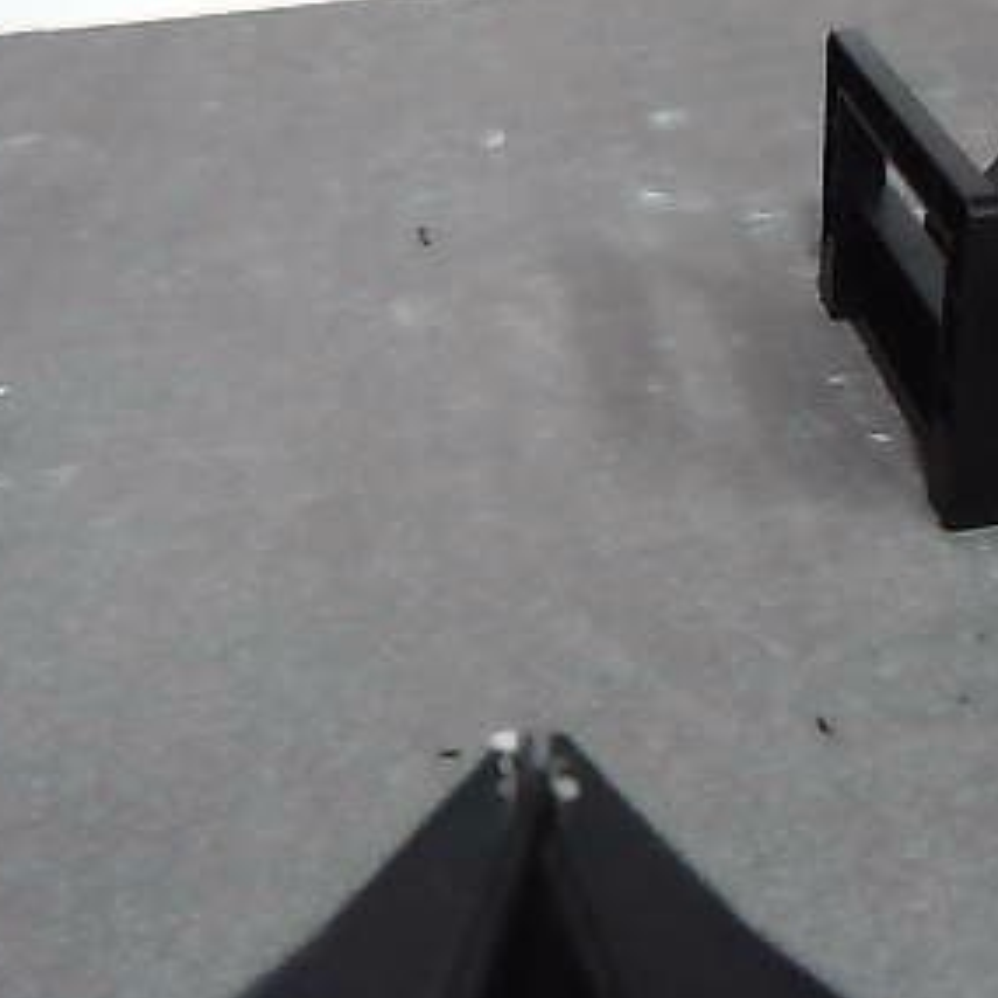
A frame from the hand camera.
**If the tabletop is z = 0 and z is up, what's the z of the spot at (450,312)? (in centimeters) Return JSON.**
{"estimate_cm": 0}

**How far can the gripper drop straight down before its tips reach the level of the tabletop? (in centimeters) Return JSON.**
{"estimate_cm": 12}

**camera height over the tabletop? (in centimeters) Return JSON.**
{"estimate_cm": 21}

